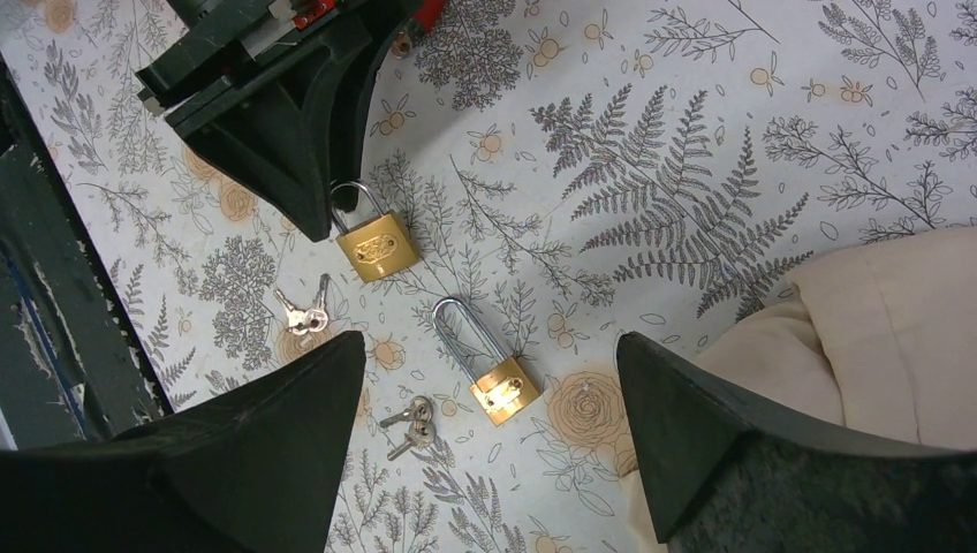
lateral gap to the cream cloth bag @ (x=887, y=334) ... right by 15 cm
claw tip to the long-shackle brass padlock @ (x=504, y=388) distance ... 12 cm
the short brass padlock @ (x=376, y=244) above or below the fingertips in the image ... above
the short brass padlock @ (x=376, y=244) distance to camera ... 28 cm
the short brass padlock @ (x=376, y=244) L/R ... left
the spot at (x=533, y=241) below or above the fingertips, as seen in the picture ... above
